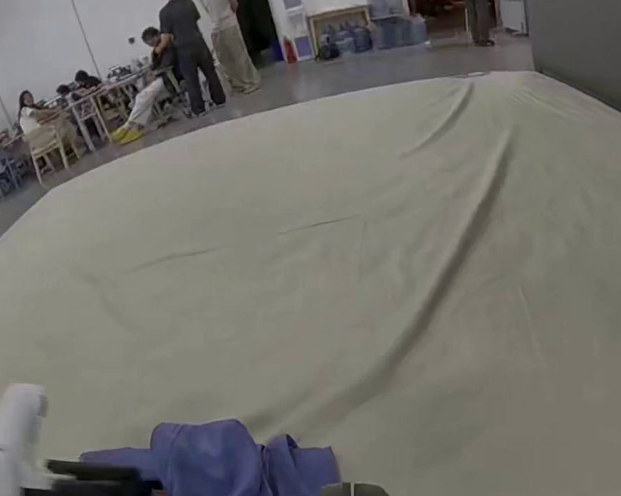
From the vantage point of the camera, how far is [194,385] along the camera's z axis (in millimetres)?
403

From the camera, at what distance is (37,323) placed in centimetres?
62.6

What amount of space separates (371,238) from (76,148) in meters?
5.849

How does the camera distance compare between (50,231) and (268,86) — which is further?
(268,86)

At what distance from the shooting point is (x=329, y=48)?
588.6 cm

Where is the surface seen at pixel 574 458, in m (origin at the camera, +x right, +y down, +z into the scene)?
(0.197, 0.153, 0.230)

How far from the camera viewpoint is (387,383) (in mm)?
343

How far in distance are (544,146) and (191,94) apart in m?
4.441

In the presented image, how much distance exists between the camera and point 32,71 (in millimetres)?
6409

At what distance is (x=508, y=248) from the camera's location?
45.2cm

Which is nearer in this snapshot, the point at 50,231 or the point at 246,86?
the point at 50,231

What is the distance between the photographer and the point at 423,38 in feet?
17.982

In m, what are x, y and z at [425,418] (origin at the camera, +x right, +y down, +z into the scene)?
(0.094, 0.139, 0.301)

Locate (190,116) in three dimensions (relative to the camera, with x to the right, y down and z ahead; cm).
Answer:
(-146.4, -162.5, 470.2)

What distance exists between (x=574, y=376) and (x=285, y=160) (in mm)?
728

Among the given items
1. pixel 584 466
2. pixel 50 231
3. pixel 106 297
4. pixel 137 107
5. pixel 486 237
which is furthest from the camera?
pixel 137 107

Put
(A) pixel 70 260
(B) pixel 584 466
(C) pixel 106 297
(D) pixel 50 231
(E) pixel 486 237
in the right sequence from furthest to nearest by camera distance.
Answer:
(D) pixel 50 231
(A) pixel 70 260
(C) pixel 106 297
(E) pixel 486 237
(B) pixel 584 466

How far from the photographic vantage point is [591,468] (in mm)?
218

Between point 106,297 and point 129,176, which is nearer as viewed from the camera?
point 106,297

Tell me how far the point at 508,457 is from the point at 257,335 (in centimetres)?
29.0

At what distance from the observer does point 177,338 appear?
476 mm

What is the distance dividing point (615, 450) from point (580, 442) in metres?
0.030

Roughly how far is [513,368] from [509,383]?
0.66 inches
